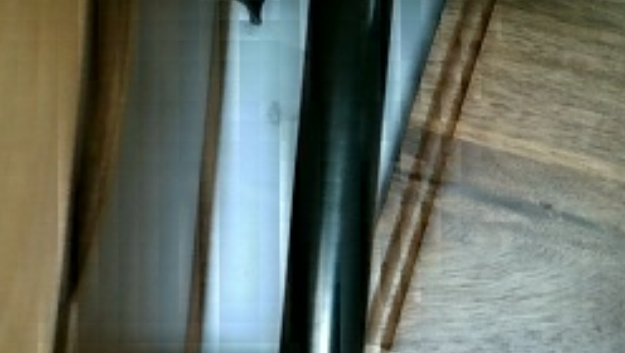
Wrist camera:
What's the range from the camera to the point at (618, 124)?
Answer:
24.7 cm
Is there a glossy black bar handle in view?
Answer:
yep
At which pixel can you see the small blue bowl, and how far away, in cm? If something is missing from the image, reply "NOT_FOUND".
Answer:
NOT_FOUND
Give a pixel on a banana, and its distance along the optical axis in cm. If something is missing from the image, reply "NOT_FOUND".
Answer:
NOT_FOUND
